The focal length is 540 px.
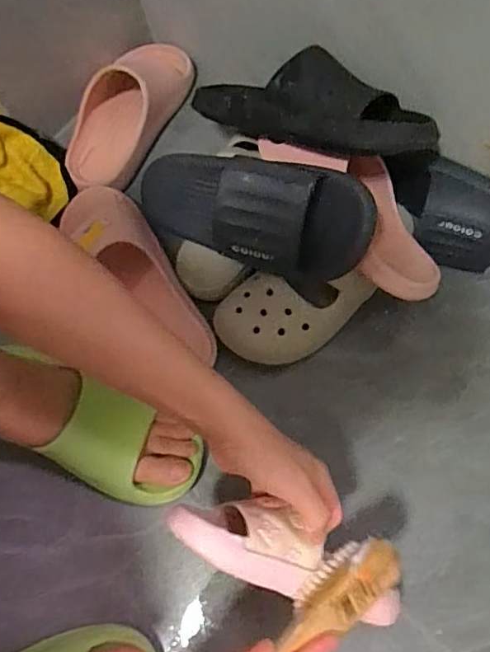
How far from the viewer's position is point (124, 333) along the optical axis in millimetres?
361

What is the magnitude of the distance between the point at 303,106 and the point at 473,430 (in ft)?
1.215

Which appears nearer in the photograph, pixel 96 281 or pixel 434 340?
pixel 96 281

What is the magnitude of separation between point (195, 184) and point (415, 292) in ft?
0.849

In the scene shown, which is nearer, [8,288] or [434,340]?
[8,288]

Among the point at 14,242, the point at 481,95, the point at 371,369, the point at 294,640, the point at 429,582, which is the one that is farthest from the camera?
the point at 371,369

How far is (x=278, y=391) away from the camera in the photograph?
57.9cm

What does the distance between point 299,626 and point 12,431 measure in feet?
0.958

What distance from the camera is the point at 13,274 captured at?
32.8cm

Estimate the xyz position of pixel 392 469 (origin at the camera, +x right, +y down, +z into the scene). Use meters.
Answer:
(0.154, 0.146, 0.546)

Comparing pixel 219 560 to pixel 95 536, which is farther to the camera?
pixel 95 536

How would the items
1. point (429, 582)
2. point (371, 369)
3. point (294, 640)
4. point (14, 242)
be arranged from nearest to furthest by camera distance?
point (14, 242), point (294, 640), point (429, 582), point (371, 369)

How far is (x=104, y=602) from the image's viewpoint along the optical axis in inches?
21.06

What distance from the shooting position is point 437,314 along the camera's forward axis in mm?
591

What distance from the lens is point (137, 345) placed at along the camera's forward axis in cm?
36.7

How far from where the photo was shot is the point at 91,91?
66.9 cm

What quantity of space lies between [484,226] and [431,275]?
7.6 cm

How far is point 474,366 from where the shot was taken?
1.880 ft

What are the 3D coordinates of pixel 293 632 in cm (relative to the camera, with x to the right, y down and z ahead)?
(3.5, 20.8, 37.1)

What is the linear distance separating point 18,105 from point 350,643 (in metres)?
0.701

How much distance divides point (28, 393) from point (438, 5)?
0.485 m

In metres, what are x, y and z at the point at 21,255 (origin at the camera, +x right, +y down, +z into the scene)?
(-0.128, -0.042, 0.327)

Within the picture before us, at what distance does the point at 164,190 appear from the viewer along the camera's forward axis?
61.0 cm
